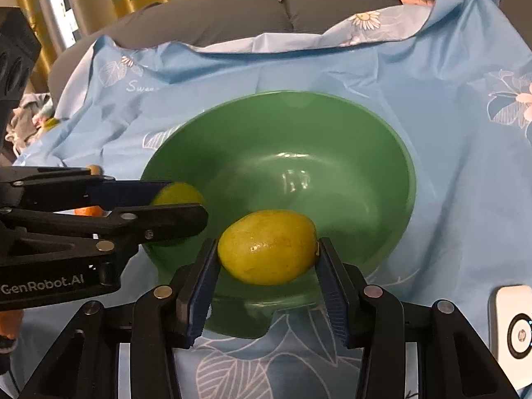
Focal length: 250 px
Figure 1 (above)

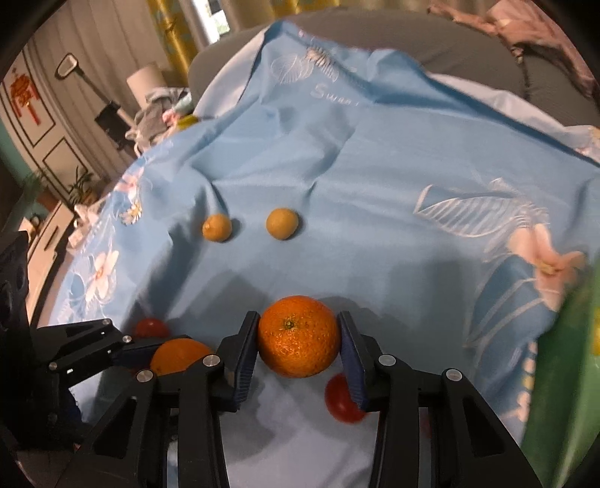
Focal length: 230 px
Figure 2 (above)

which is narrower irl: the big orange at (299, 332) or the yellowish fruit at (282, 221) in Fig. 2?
The yellowish fruit.
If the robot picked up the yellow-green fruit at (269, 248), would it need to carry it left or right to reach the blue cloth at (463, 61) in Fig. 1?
Right.
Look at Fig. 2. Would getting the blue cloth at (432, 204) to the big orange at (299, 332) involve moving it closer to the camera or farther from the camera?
Closer.
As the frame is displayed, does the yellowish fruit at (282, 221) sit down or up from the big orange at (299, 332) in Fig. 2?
Up.
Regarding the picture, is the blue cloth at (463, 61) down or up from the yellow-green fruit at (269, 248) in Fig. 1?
Up.
